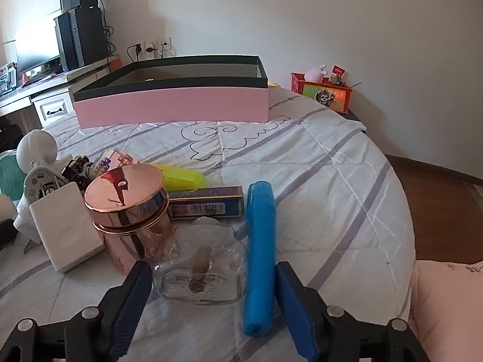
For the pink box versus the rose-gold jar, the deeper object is the pink box.
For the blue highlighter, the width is 14 mm.
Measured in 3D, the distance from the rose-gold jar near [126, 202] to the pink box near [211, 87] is 219 mm.
